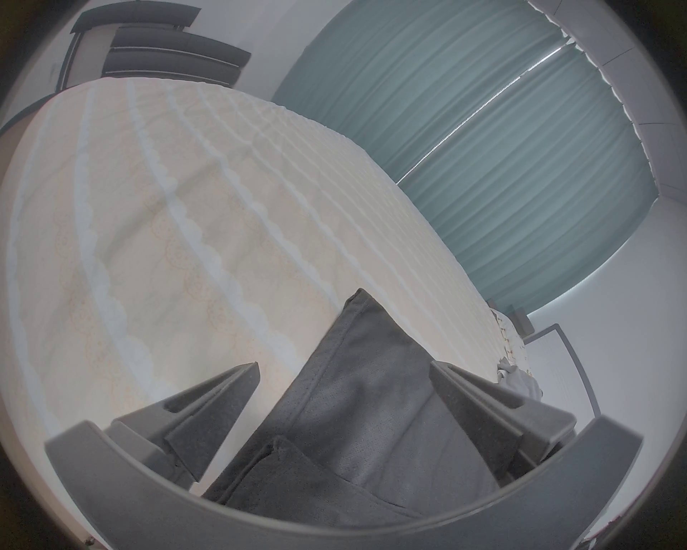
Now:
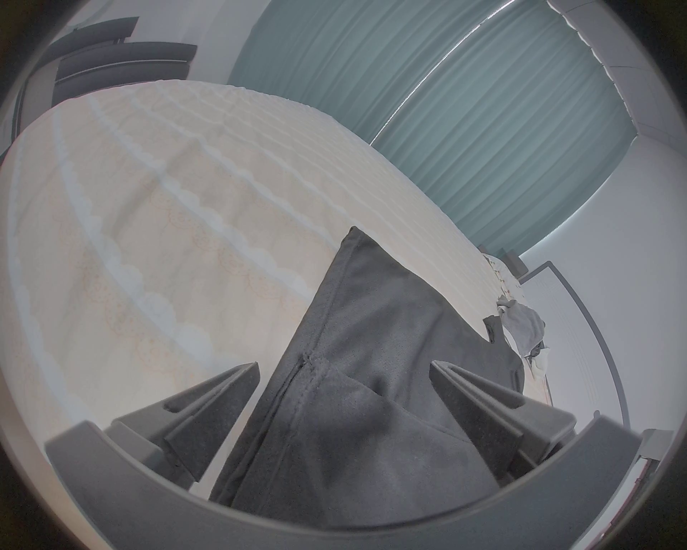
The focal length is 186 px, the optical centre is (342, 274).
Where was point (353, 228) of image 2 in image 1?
[361, 290]
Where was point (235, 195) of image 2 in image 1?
[242, 234]
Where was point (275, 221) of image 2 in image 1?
[278, 272]
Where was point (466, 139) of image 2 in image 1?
[491, 192]
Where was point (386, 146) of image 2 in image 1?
[412, 188]
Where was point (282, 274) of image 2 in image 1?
[273, 337]
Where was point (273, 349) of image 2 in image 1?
[247, 421]
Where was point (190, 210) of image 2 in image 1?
[189, 246]
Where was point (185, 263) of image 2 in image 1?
[172, 310]
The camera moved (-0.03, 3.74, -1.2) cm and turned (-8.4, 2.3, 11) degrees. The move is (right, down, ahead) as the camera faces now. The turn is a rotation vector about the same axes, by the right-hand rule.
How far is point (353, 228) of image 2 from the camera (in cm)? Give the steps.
Match in image 1: (361, 290)
Lens distortion: small
Without the rotation = (361, 290) rotated by (8.4, -2.3, -11) degrees = (354, 260)
Disparity in y = 260 - 228 = 32 px
Pixels from centre = 260 - 274 = -14 px
Depth = (focal length * move down - pixels from centre * move ahead) / disparity = (186 * 3.74 - (-14) * (-1.2)) / 32 = (695.64 - 16.8) / 32 = 678.84 / 32 = 21.2 cm
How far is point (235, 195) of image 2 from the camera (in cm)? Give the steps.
Match in image 1: (242, 234)
Lens distortion: too large to triangulate
Depth by eye ~ 15.7 cm
